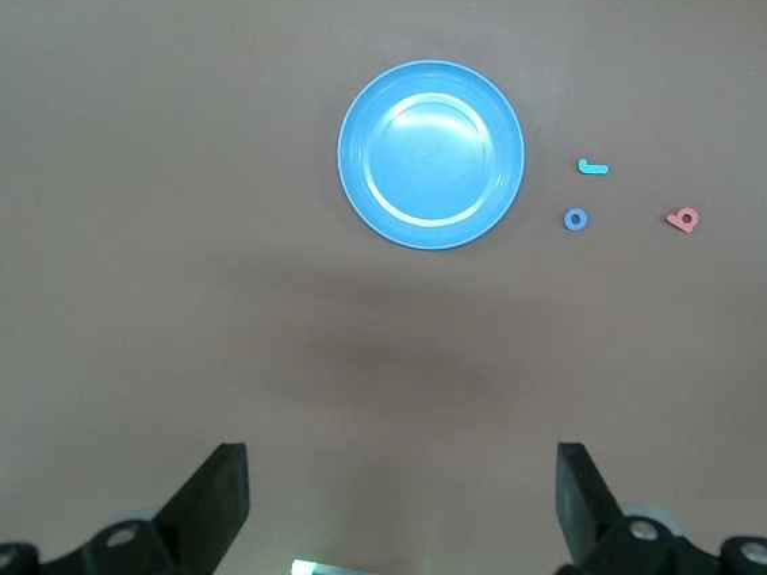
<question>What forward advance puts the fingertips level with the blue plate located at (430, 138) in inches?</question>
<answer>16.5 inches.</answer>
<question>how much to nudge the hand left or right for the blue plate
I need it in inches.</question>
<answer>Estimate: 0.1 inches right.</answer>
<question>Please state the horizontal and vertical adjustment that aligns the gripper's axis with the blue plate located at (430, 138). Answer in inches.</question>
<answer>Shift 0.1 inches right and 6.0 inches up.</answer>
